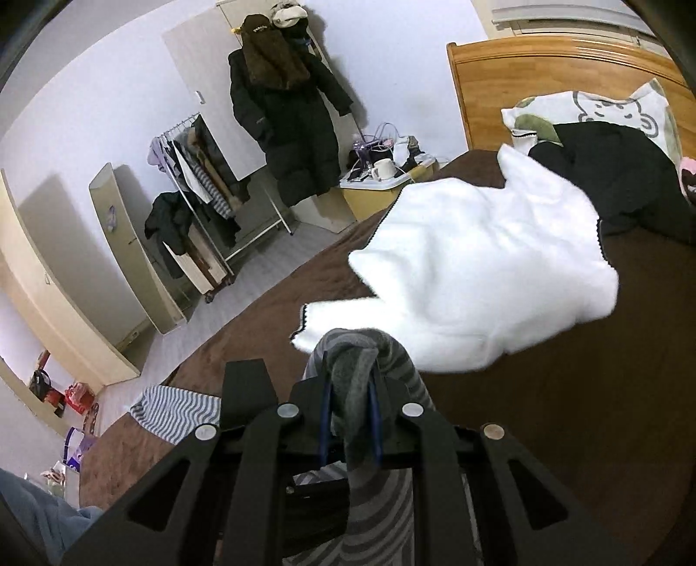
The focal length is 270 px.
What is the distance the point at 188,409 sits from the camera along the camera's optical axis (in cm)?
42.5

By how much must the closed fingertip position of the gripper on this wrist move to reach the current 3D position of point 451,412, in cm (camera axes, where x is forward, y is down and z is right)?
(17.6, 12.3, 13.4)

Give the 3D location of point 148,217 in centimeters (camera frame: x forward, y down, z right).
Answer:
(161.7, -56.3, -155.6)

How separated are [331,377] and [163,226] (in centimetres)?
190.4

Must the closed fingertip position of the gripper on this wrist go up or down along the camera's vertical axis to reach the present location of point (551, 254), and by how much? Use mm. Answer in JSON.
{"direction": "up", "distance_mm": 101}

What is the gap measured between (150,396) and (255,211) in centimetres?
180.5

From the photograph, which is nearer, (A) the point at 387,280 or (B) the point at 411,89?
(A) the point at 387,280

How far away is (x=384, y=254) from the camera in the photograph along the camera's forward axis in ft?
1.829

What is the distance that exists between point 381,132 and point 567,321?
154.2 centimetres

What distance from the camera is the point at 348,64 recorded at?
1.177 meters

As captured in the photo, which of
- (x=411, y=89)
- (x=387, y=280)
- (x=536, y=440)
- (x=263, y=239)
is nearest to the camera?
(x=536, y=440)

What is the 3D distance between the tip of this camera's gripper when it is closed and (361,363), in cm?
3.2

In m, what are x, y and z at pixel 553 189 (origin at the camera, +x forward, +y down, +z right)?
(0.462, -0.235, 0.486)

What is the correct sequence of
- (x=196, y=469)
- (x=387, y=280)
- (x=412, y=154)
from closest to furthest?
(x=196, y=469) < (x=387, y=280) < (x=412, y=154)

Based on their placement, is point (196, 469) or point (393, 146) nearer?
point (196, 469)

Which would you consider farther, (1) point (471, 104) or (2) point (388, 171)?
(2) point (388, 171)

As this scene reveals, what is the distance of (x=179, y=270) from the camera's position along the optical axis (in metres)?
1.683

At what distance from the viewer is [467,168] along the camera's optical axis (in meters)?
0.772

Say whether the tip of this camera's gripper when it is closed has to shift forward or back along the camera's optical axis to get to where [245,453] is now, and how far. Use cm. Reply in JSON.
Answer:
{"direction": "back", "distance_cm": 7.3}

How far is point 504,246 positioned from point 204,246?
1802mm

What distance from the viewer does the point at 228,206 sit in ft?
5.290

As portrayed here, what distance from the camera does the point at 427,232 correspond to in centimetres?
56.8

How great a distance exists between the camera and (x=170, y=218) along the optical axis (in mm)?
1478

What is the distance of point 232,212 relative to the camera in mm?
1656

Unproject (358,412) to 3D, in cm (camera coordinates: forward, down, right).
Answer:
(8.8, 4.3, 0.4)

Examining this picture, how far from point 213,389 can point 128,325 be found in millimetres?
2167

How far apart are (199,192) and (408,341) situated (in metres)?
1.686
